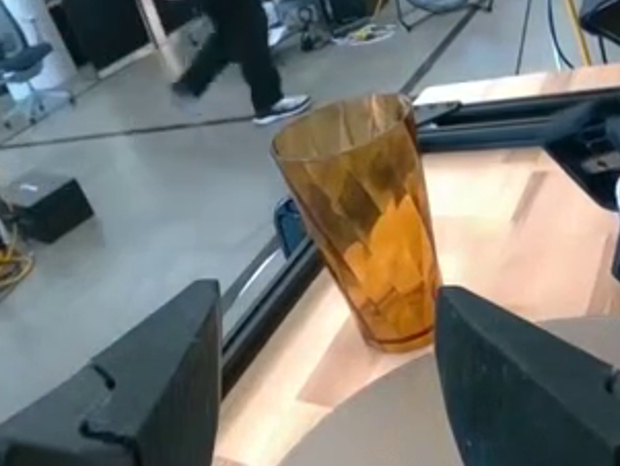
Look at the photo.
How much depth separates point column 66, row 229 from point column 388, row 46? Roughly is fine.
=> 0.7 m
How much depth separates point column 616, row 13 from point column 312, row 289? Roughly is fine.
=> 0.3 m
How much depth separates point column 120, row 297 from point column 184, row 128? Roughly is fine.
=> 1.4 m
